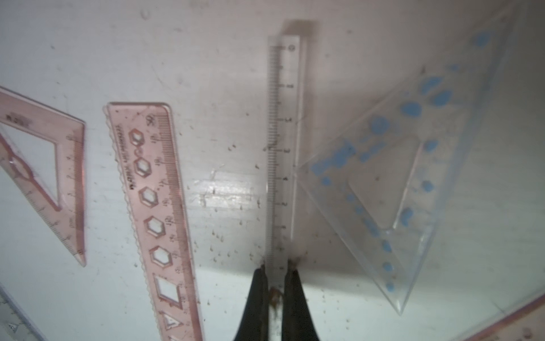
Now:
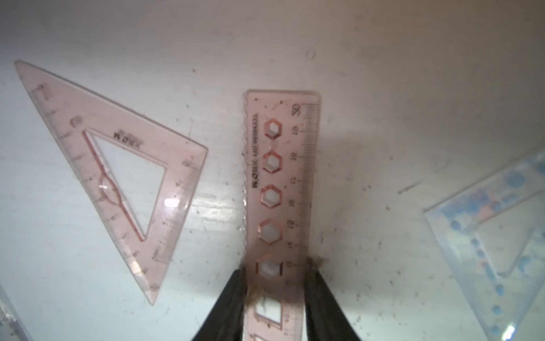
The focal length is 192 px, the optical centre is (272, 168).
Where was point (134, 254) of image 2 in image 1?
[55, 223]
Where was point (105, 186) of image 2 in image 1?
[16, 164]
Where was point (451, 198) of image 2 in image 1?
[317, 151]
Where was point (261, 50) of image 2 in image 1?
[105, 20]
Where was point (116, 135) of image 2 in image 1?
[8, 117]
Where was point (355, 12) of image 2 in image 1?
out of view
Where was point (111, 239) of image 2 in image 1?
[35, 210]
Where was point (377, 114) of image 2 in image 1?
[224, 70]
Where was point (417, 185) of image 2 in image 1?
[280, 141]
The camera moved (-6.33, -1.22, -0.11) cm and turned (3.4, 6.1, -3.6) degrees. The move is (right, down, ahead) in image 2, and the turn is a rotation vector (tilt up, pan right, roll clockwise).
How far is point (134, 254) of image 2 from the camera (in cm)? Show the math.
In image 1: (55, 223)
Lens distortion: small, but non-square pixels can throw off triangulation
Depth by eye ≈ 8.7 cm
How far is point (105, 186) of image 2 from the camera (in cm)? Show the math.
In image 1: (16, 164)
Lens distortion: small
Corrected for the turn = (16, 164) rotated by (-3.4, -6.1, 3.6) degrees = (-49, 156)
Disparity in x = -49 - 105 = -154 px
Pixels from centre = -49 - 272 = -321 px
Depth = (focal length · move right - pixels from centre · move ahead) / disparity = (192 · (-6.33) - (-321) · (-0.11)) / (-154) = (-1215.36 - 35.31) / (-154) = -1250.67 / (-154) = 8.1 cm
